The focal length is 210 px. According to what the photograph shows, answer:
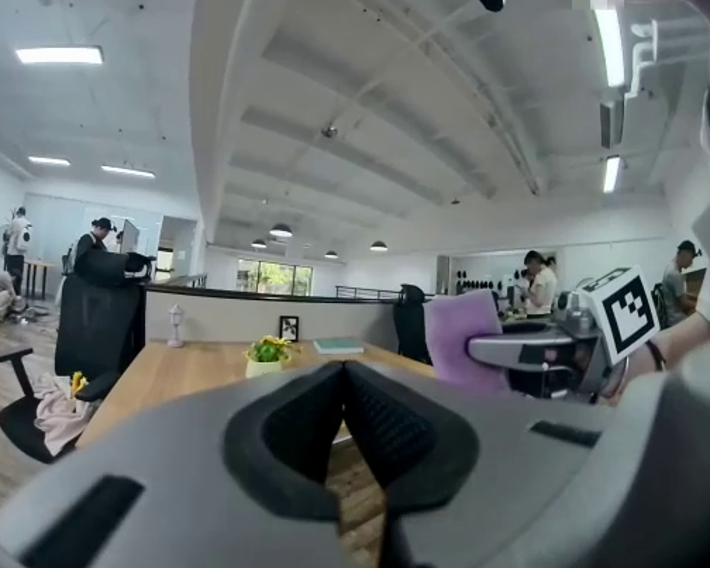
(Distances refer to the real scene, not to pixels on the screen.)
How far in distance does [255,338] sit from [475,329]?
115.3cm

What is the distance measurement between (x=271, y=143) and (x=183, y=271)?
3.594m

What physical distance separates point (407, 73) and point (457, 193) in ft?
12.250

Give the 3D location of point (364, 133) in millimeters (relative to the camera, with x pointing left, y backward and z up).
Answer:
(-191, -3079, 2558)

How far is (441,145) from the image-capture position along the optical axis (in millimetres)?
3200

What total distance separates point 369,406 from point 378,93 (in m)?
3.372

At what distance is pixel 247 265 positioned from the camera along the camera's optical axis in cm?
506.0

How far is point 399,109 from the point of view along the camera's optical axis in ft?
8.059

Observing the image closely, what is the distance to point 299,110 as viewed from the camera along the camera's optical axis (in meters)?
2.538

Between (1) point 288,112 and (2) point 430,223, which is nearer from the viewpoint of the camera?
(1) point 288,112

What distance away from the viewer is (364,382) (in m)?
0.092

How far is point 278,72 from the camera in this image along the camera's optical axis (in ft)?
5.815

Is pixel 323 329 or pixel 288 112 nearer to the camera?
pixel 323 329

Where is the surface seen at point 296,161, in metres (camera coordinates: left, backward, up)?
(1.165, -3.729, 2.462)

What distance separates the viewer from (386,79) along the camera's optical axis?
76.43 inches

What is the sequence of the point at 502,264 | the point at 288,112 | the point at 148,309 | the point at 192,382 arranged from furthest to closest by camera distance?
the point at 502,264
the point at 288,112
the point at 148,309
the point at 192,382

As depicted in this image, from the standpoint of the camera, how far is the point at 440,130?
9.200ft

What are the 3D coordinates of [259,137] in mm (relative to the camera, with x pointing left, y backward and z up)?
(1685, -3019, 2596)

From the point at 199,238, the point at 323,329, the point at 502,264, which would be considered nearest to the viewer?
the point at 323,329

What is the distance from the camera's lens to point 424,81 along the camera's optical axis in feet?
6.194

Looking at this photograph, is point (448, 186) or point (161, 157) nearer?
point (161, 157)

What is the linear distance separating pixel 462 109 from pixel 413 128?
82.7cm

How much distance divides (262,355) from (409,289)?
3.864 ft
